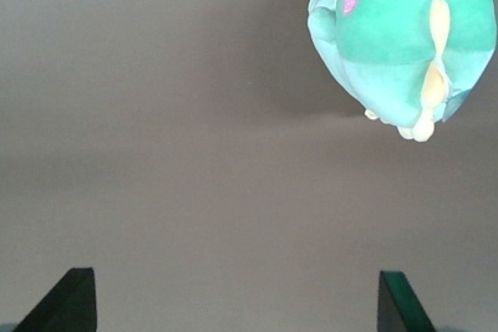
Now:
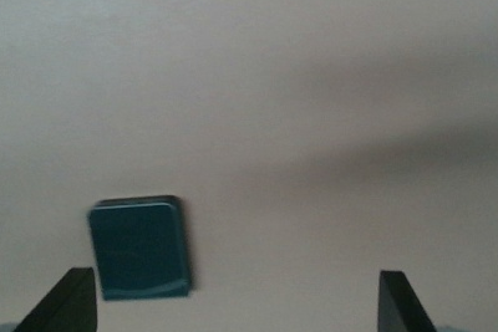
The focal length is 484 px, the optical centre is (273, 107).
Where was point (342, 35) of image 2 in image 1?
[43, 21]
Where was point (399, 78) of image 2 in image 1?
[85, 60]
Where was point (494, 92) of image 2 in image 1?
[155, 82]
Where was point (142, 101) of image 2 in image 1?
out of view
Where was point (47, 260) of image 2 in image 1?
out of view
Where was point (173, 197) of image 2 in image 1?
out of view
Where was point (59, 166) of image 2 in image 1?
out of view
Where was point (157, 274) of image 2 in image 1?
out of view
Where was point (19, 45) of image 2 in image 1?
out of view
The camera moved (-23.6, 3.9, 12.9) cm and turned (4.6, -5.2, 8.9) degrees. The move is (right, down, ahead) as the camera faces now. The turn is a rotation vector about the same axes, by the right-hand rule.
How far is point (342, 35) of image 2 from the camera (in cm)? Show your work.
Same point in image 1: (43, 21)
Lens distortion: small
Corrected for the turn = (43, 21) rotated by (-4.6, 5.2, -8.9) degrees = (89, 94)
Shift in x = 89 - 342 = -253 px
Pixels from centre = 89 - 273 = -184 px
Depth = (focal length * move right - pixels from centre * move ahead) / shift = (484 * (-23.6) - (-184) * 12.9) / (-253) = (-11422.4 - (-2373.6)) / (-253) = -9048.8 / (-253) = 35.8 cm
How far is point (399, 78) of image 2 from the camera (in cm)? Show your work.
Same point in image 1: (85, 60)
Lens distortion: small
Corrected for the turn = (85, 60) rotated by (-4.6, 5.2, -8.9) degrees = (132, 125)
Shift in x = 132 - 399 = -267 px
Pixels from centre = 132 - 273 = -141 px
Depth = (focal length * move right - pixels from centre * move ahead) / shift = (484 * (-23.6) - (-141) * 12.9) / (-267) = (-11422.4 - (-1818.9)) / (-267) = -9603.5 / (-267) = 36.0 cm
